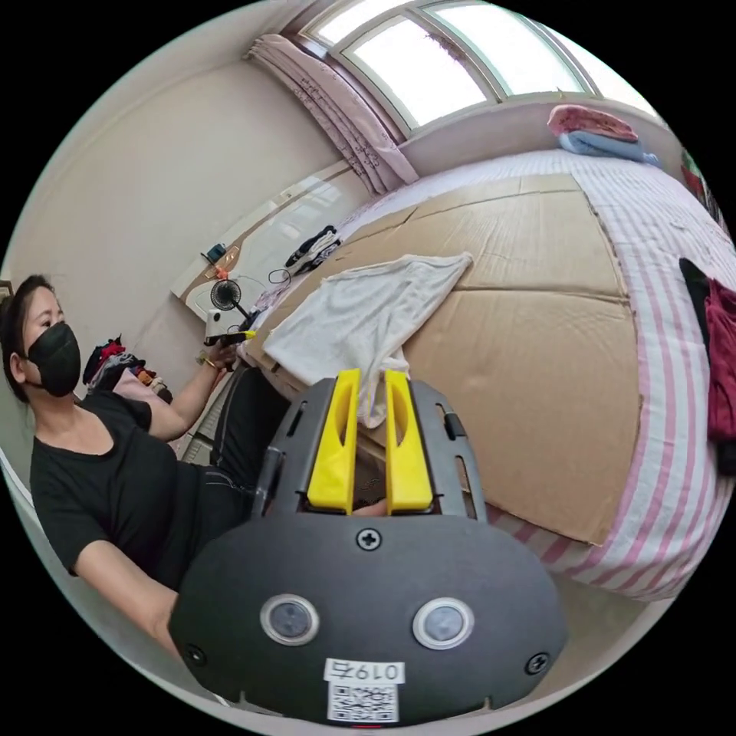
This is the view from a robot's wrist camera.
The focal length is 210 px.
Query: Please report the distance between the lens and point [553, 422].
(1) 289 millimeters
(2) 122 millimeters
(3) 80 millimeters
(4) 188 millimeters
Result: (4)
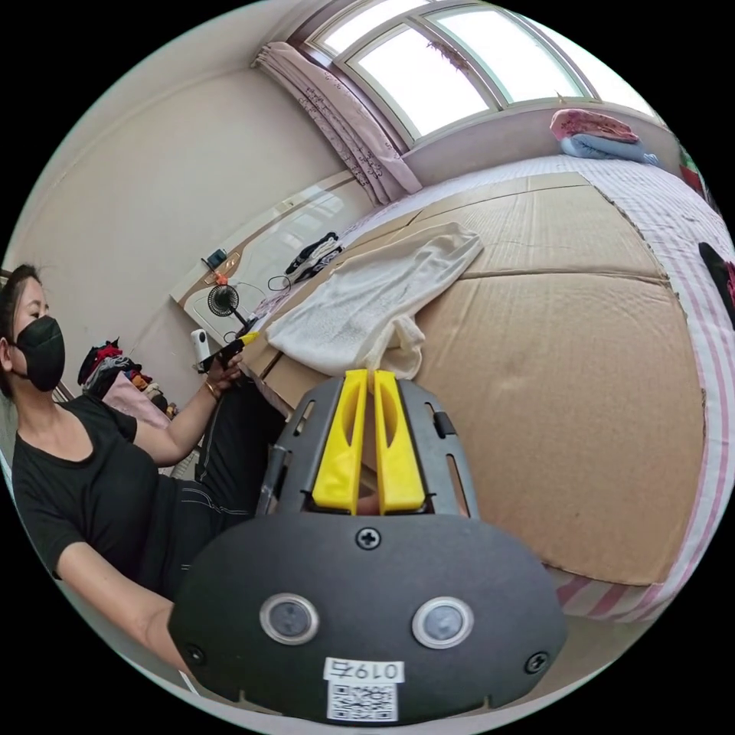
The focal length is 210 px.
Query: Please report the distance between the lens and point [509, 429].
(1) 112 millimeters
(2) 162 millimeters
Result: (2)
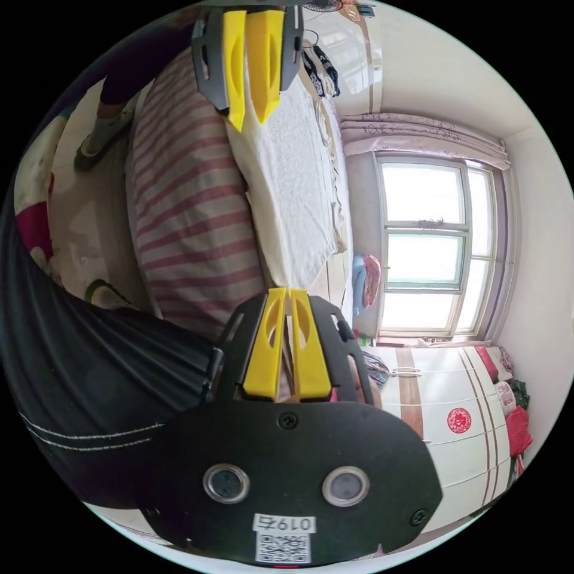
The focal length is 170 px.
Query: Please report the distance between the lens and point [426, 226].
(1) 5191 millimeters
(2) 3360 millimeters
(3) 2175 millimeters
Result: (3)
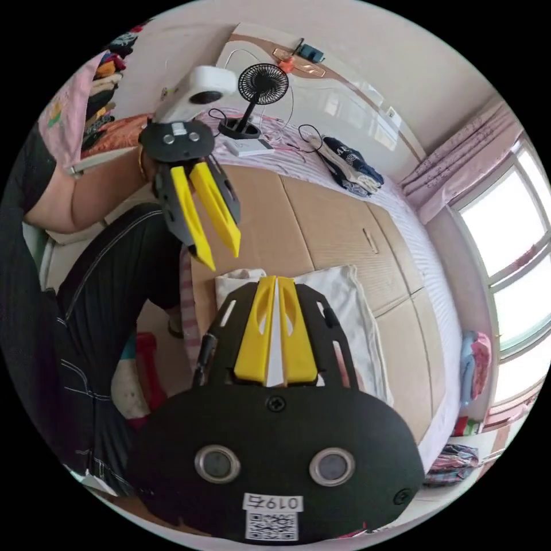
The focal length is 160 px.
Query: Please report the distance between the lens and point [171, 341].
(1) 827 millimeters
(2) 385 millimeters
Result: (1)
